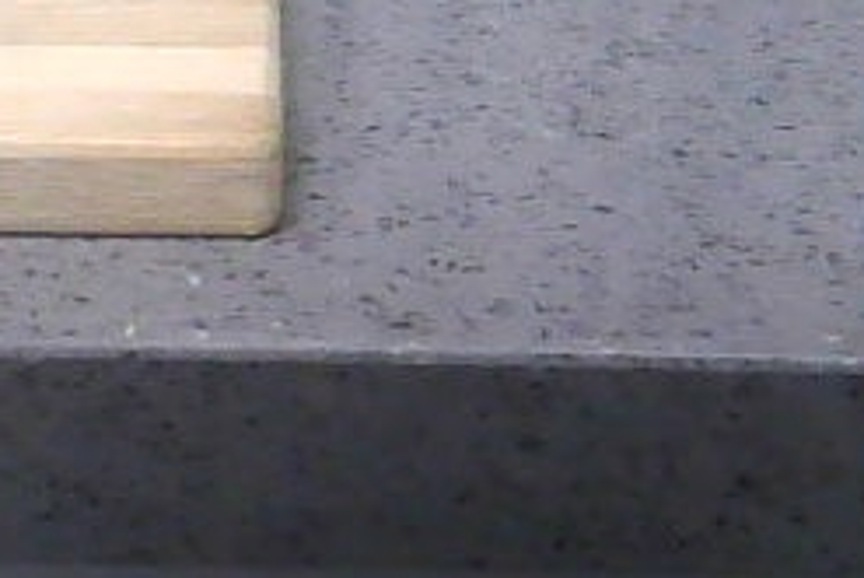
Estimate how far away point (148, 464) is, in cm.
25.2
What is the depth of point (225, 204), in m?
0.27
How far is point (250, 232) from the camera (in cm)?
26.9
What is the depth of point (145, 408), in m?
0.25
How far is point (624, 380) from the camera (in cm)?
24.5
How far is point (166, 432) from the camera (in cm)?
25.0
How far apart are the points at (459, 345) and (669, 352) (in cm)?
3.0
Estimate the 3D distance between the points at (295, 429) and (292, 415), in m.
0.003
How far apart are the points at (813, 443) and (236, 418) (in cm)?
8.4
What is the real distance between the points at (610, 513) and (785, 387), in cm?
3.2
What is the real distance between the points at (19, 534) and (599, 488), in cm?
8.6
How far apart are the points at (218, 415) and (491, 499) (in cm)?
4.2
